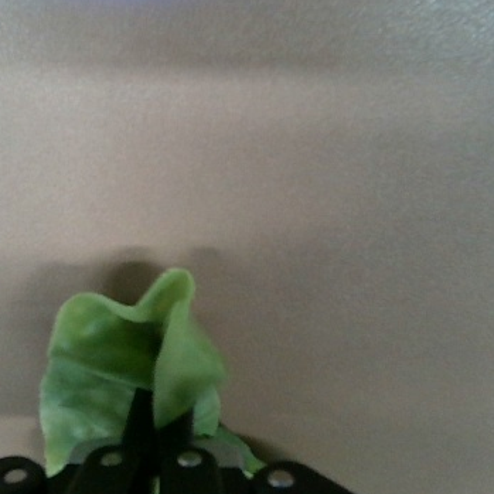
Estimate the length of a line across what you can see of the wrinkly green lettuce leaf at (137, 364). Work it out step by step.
True size: about 4.6 cm
Opposite edges: (41, 388), (213, 347)
Apparent size = sqrt((213 - 41)^2 + (388 - 347)^2) = 177 px
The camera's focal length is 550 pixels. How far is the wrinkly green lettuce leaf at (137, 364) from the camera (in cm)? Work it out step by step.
Depth = focal length * true size / apparent size = 550 * 4.6 / 177 = 14.3 cm
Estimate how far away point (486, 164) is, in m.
0.13
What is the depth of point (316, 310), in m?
0.15
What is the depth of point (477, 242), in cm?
14.2
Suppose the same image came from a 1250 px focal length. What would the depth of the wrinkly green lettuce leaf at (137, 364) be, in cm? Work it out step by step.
Depth = focal length * true size / apparent size = 1250 * 4.6 / 177 = 32.5 cm
